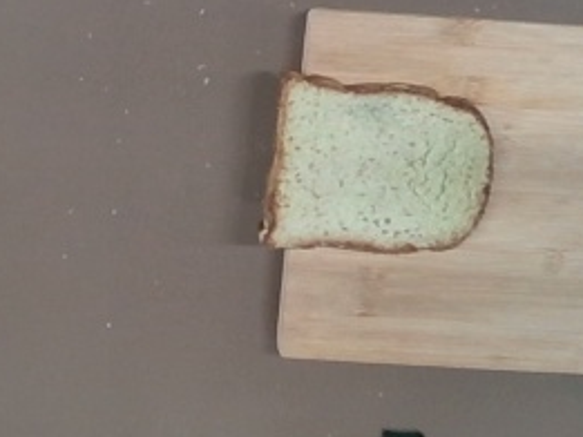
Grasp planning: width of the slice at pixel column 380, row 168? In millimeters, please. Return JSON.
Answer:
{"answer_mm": 141}
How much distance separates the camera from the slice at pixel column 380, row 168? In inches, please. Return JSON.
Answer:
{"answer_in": 21.7}
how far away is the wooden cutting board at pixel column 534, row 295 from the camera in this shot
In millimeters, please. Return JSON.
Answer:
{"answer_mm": 584}
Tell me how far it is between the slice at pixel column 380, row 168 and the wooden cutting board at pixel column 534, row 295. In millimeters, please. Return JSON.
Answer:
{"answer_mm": 146}
